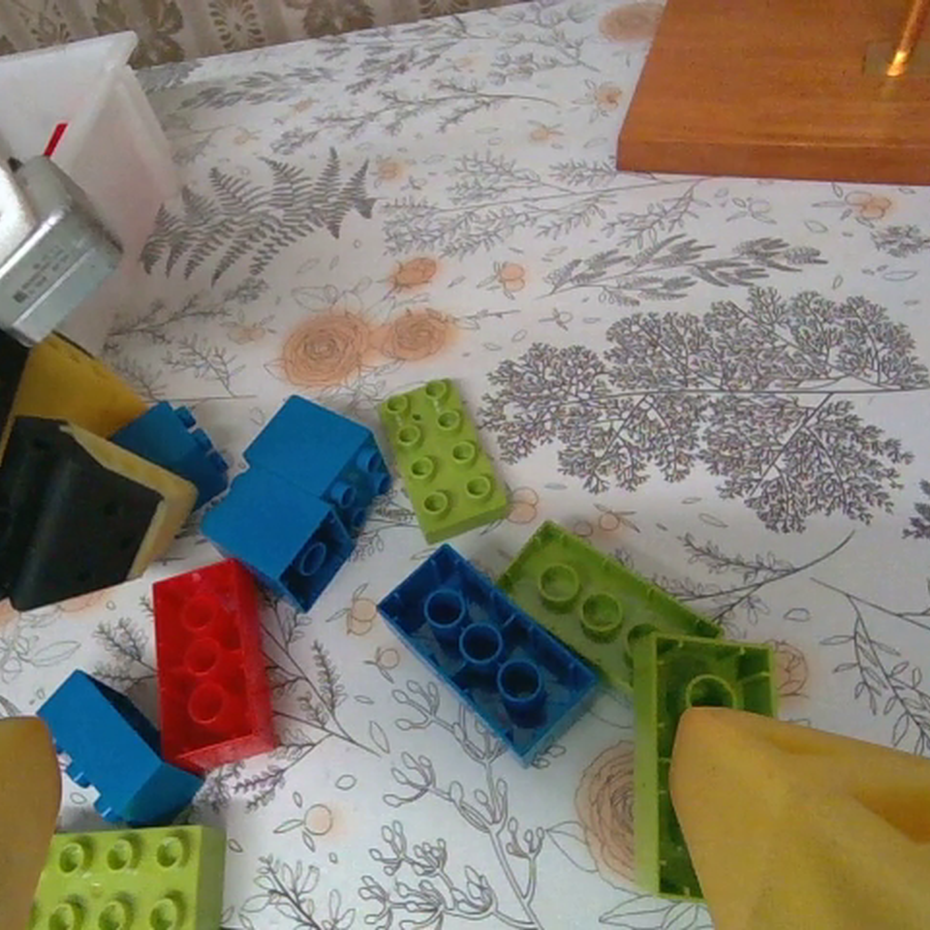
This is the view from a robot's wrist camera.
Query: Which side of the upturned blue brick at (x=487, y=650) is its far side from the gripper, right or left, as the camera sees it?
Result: right
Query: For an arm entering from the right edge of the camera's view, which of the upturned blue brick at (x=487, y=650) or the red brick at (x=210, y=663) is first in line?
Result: the upturned blue brick
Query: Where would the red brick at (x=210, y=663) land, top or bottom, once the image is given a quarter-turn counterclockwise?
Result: bottom
